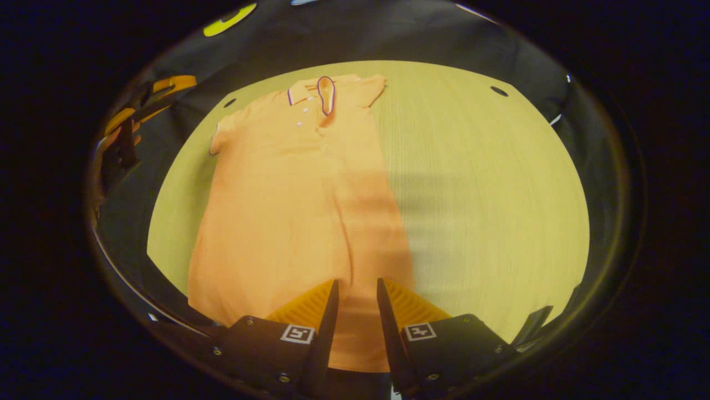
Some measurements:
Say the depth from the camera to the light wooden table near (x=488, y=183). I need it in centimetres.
15.0 cm
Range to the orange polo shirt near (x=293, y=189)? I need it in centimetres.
18.6 cm
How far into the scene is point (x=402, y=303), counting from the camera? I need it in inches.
4.0 in
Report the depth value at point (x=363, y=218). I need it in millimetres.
164 mm
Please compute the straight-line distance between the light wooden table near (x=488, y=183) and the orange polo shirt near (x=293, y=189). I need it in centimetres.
20.9 cm
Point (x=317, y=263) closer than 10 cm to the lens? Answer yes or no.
no
